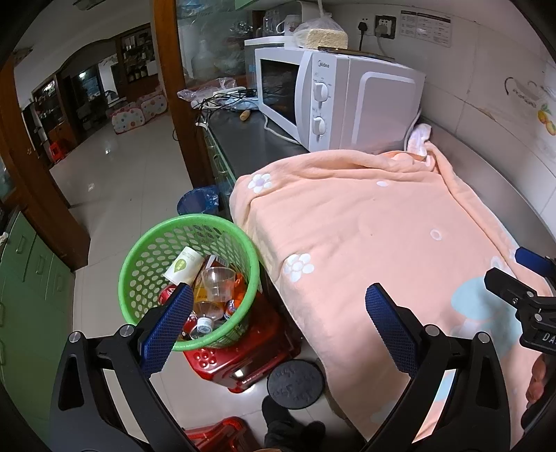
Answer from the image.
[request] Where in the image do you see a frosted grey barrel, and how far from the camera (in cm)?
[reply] Not found
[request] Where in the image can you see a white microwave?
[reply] (334, 101)
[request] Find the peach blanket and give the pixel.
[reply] (375, 236)
